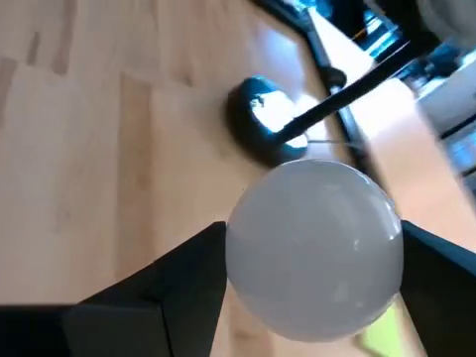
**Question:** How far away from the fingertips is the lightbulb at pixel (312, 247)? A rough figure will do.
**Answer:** 17 mm

